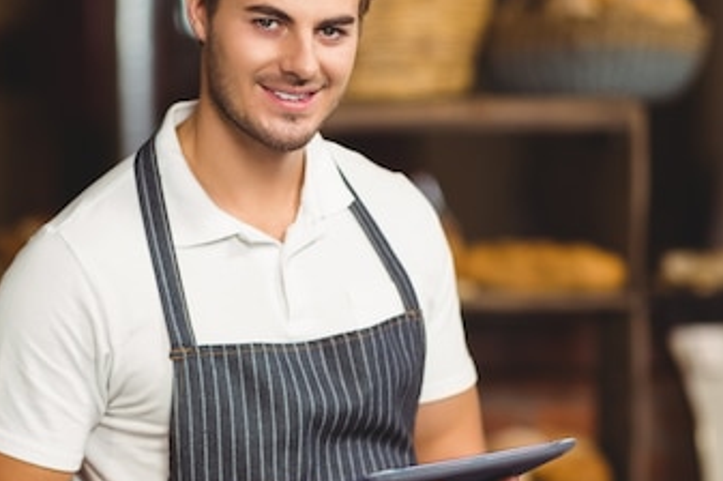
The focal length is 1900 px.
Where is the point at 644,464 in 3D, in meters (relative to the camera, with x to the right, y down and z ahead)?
(0.62, 0.49, 4.16)

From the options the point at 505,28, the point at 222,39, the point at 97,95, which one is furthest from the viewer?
the point at 97,95

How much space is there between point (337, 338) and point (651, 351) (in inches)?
89.4

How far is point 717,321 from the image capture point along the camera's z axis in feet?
14.0

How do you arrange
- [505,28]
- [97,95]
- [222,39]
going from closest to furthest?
[222,39] < [505,28] < [97,95]

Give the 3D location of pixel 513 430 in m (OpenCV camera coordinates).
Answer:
(0.33, 0.41, 4.14)

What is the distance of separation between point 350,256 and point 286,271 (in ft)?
0.33

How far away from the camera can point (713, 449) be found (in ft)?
13.2

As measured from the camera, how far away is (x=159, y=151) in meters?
2.27

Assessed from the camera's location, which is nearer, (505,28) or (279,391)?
(279,391)

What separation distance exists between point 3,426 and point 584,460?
225 cm

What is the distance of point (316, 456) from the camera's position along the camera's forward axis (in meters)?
2.18

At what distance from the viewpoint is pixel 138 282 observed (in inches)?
84.5

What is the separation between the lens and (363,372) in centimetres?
222

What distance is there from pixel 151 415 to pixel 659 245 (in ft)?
12.3

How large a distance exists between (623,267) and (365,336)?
1971 mm

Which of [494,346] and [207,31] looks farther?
[494,346]

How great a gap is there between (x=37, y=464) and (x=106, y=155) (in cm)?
481

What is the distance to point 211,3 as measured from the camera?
7.06 ft

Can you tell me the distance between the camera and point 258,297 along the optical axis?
7.22 feet

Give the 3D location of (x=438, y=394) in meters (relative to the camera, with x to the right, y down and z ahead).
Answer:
(0.10, 0.19, 2.38)

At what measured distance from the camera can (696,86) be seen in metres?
5.54

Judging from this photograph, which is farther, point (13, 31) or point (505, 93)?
point (13, 31)
